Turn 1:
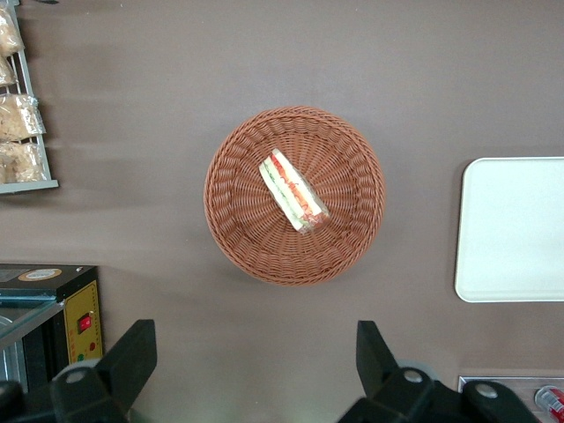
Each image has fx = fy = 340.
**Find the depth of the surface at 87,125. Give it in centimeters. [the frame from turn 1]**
The camera's distance to the surface at 87,125 comes out to 59.2 cm.

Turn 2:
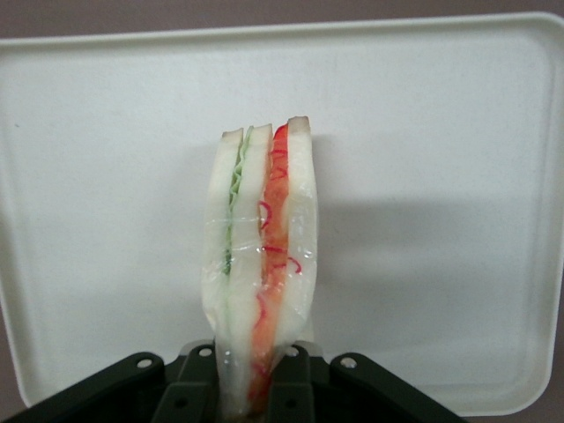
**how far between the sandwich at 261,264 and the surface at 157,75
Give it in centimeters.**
Between the sandwich at 261,264 and the surface at 157,75, the distance is 15.8 cm.

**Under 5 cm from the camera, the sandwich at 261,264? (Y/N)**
N

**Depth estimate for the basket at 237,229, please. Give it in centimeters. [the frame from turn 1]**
Relative to the camera, the basket at 237,229 sits at a depth of 60.4 cm.

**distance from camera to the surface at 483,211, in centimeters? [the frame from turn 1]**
The distance between the lens and the surface at 483,211 is 61.0 cm.

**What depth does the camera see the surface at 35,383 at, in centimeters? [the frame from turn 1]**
Seen from the camera, the surface at 35,383 lies at a depth of 52.4 cm.

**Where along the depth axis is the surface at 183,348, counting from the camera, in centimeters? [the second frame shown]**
The distance between the lens and the surface at 183,348 is 24.6 cm.

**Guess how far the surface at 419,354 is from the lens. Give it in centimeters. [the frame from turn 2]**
The surface at 419,354 lies at roughly 24.7 cm from the camera.

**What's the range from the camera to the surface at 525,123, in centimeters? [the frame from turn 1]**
Along the camera's viewing axis, the surface at 525,123 is 58.4 cm out.

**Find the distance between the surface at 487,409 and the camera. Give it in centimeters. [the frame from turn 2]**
From the lens, the surface at 487,409 is about 25.2 cm away.

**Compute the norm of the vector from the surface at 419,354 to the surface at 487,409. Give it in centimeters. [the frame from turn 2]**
The estimated distance from the surface at 487,409 to the surface at 419,354 is 6.8 cm.

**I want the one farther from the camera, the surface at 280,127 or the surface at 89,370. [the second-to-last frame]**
Of the surface at 280,127 and the surface at 89,370, the camera is farther from the surface at 280,127.

